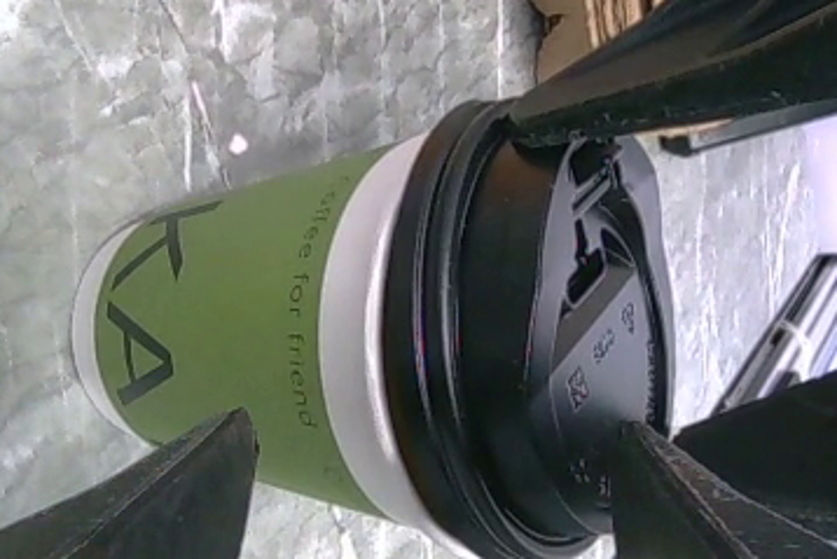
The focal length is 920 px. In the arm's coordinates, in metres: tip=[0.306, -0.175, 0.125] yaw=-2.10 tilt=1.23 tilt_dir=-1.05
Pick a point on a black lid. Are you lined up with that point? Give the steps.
Black lid: at (527, 286)
Where the gripper would land if lowered vertically: (415, 436)
Offset right in the image ≈ 0.006 m
Offset up in the image ≈ 0.024 m
Image right, in the arm's axes = (cos(yaw), sin(yaw)) = (cos(-2.10), sin(-2.10)) = (-0.505, -0.863)
Image up, in the arm's axes = (-sin(yaw), cos(yaw)) = (0.863, -0.505)
Move = offset right · image right + offset up · image up = 0.006 · (-0.505, -0.863) + 0.024 · (0.863, -0.505) = (0.018, -0.017) m
New position = tip + move = (0.306, -0.175) + (0.018, -0.017) = (0.324, -0.192) m
Distance to move = √(0.018² + (-0.017)²) = 0.025 m
Lined up (within 0.02 m)? 0.025 ≥ 0.02, so no
